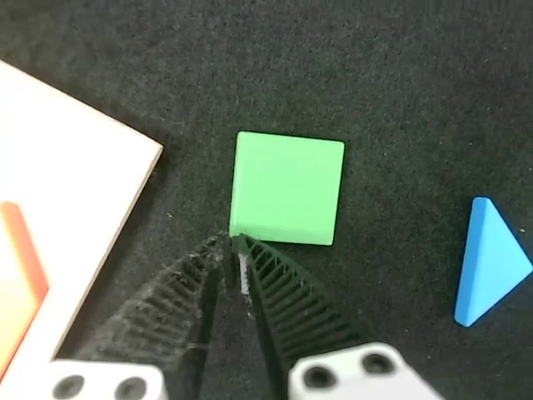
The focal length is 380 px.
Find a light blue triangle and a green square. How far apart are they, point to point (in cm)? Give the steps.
Light blue triangle: at (487, 259), depth: about 13.8 cm
Green square: at (289, 188), depth: about 12.8 cm
Offset across the image: about 7.7 cm
Depth offset = 13.8 - 12.8 = 1.0 cm
Total distance = sqrt(offset across the image^2 + depth offset^2) = sqrt(7.7^2 + 1.0^2) = 7.8 cm
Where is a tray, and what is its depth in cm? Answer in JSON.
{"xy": [76, 175], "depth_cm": 12.6}
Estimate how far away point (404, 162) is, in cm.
13.9
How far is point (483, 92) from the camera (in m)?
0.139
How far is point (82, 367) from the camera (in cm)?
7.6
